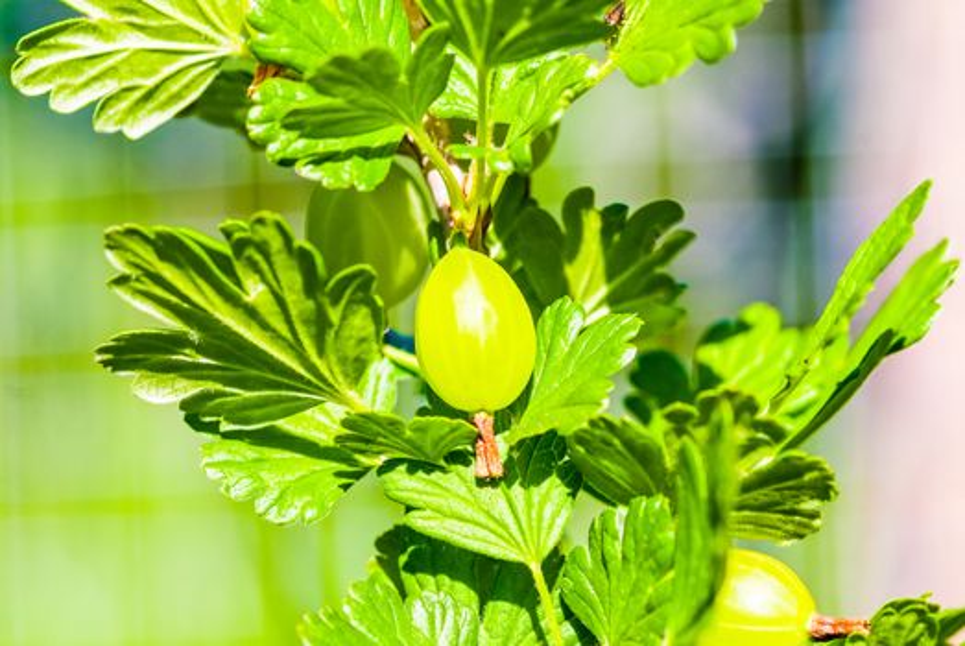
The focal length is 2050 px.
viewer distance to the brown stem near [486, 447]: 25.4cm.
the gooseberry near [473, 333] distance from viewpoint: 24.3cm.
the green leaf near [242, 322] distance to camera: 25.0cm.
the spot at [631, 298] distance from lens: 29.6cm.
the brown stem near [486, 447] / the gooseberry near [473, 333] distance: 1.8cm.
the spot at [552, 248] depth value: 28.9cm.
